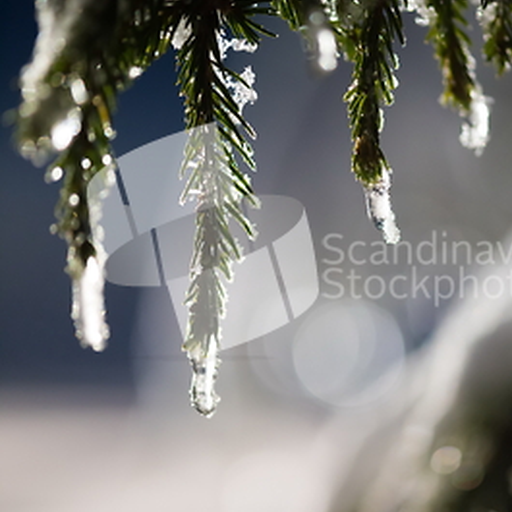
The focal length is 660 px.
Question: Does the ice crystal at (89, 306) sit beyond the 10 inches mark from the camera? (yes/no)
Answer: No.

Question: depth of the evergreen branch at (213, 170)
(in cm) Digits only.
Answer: 20.2

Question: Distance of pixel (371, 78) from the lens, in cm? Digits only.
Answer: 19.9

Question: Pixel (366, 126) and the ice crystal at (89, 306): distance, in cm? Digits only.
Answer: 9.4

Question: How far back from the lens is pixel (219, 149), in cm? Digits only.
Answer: 20.2

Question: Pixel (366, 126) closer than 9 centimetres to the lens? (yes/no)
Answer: No.

